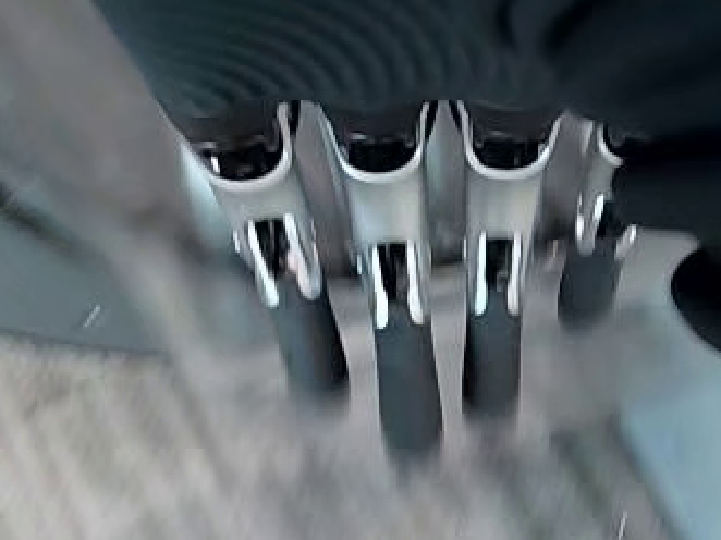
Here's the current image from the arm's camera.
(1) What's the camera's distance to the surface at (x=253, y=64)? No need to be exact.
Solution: About 3 inches
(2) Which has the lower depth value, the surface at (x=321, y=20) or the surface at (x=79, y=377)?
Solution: The surface at (x=321, y=20)
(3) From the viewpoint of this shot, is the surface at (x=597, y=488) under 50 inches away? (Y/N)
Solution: Y
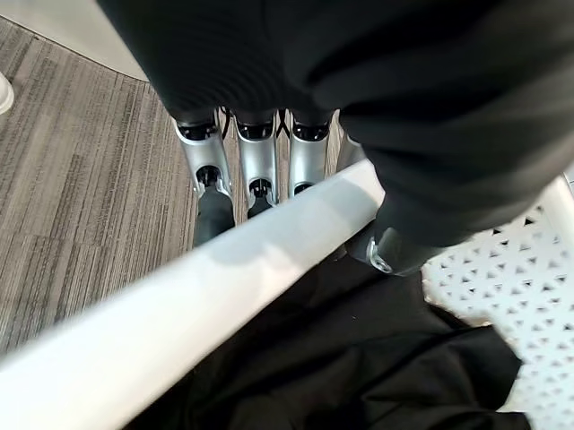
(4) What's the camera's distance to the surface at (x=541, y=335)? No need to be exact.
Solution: About 7 inches
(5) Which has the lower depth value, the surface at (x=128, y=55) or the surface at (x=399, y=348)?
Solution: The surface at (x=399, y=348)
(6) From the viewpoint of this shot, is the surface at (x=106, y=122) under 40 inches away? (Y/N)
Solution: Y
